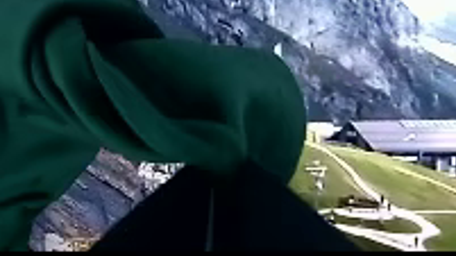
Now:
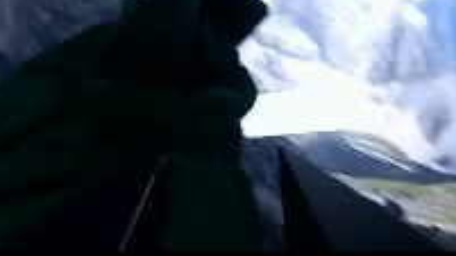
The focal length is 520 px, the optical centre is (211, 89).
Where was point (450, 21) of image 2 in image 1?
out of view
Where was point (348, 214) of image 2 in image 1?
on the gripper
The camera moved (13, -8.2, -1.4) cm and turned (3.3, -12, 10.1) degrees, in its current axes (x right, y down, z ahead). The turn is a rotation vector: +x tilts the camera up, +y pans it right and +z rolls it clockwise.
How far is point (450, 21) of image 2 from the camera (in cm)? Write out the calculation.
In image 1: out of view, so can't triangulate
Estimated depth ≈ 22.8 cm
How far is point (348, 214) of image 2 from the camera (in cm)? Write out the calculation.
In image 1: it moves with the camera, so can't triangulate
Estimated depth ≈ 11.5 cm
